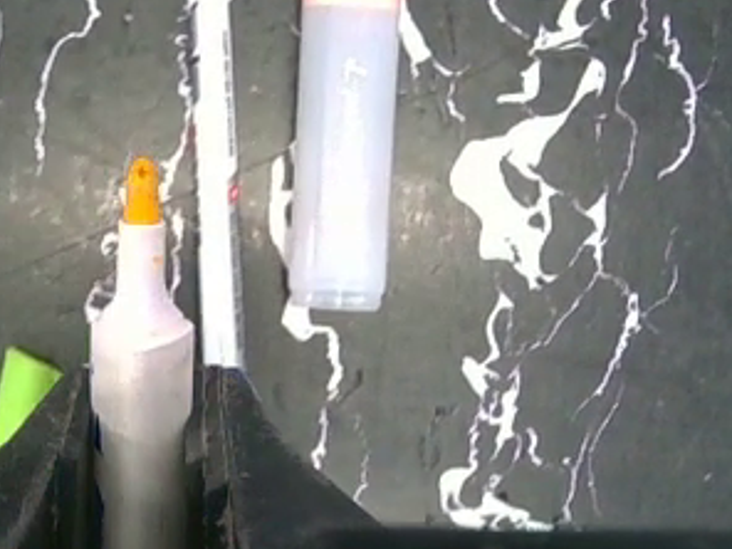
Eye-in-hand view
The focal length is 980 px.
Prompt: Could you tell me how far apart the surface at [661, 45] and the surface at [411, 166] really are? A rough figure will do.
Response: roughly 7 centimetres

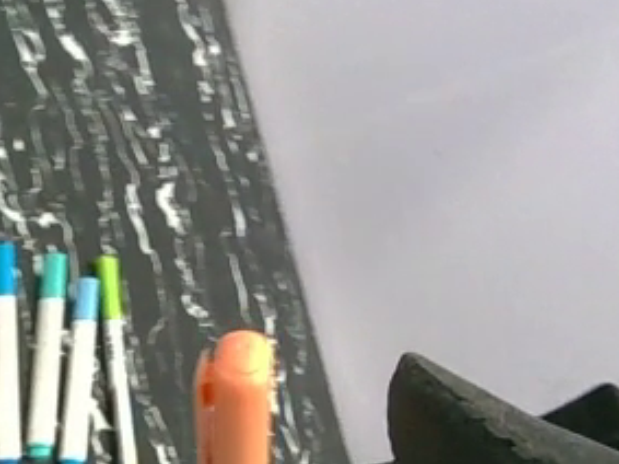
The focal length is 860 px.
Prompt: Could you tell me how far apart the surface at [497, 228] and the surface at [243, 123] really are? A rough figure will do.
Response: roughly 26 centimetres

